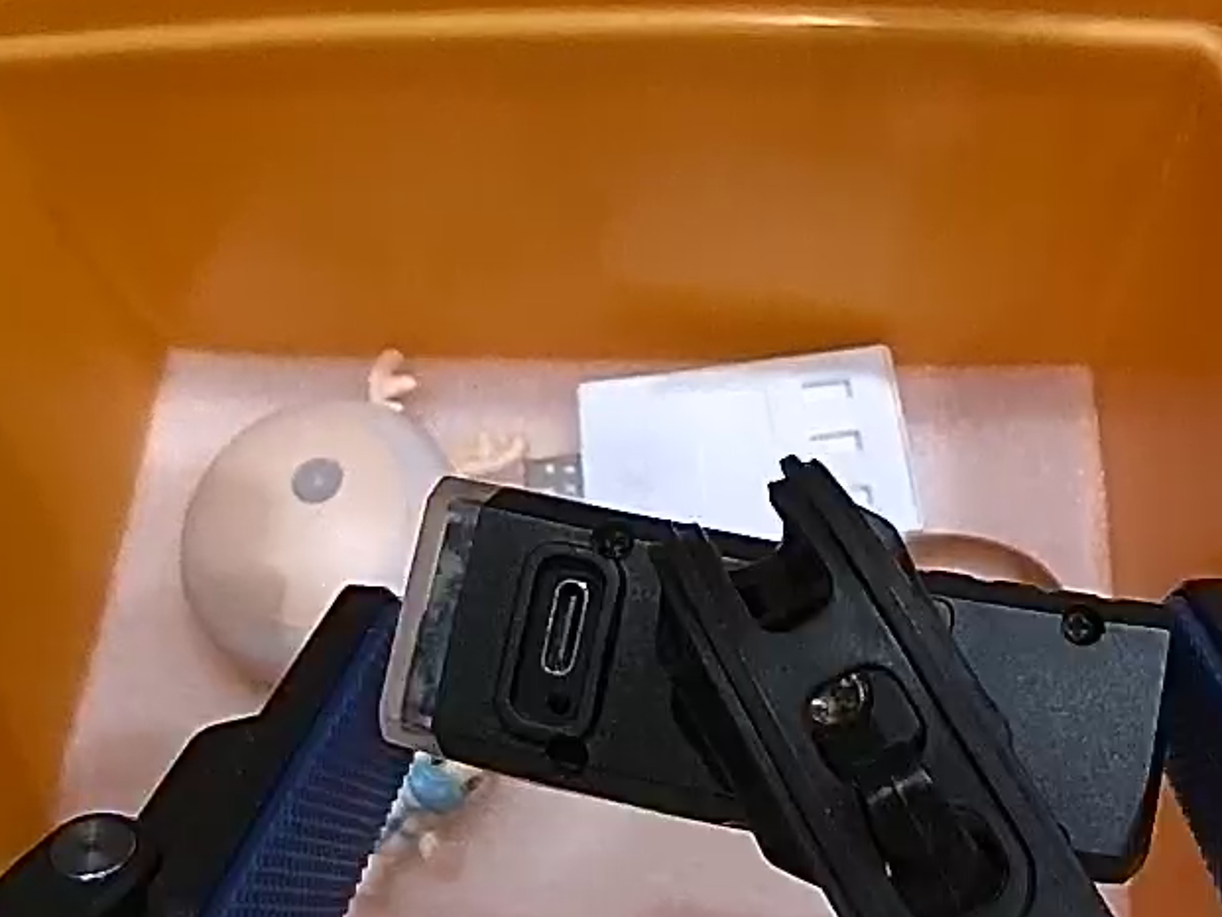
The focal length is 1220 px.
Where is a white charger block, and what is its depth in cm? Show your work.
Location: (683, 447)
Opposite edges: (580, 467), (905, 437)
Size in pixels = √((905 - 580)² + (467 - 437)²) = 326 px
Real size ≈ 7.5 cm
Depth = focal length · real size / size in pixels = 1220 · 7.5 / 326 = 28.1 cm
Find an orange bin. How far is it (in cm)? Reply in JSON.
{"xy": [628, 136], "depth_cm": 23.7}
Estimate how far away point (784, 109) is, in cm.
22.8
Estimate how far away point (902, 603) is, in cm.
8.5
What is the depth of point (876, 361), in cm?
28.8
